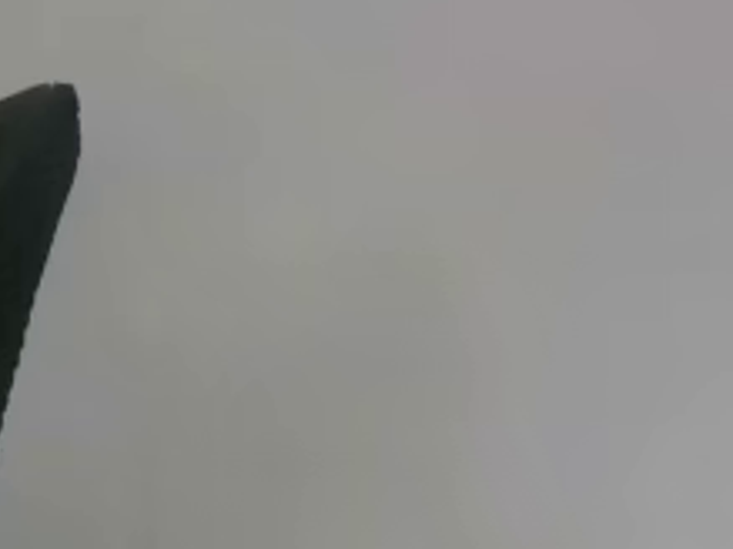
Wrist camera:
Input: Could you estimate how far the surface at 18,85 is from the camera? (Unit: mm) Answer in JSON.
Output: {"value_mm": 358}
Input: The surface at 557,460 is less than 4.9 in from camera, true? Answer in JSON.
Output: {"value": false}
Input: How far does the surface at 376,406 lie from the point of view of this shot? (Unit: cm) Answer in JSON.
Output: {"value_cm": 27.2}
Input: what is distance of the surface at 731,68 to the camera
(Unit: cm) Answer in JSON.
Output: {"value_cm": 37.7}
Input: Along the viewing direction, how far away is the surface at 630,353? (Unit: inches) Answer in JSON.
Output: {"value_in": 11.3}
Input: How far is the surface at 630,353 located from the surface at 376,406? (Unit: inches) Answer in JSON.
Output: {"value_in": 2.7}
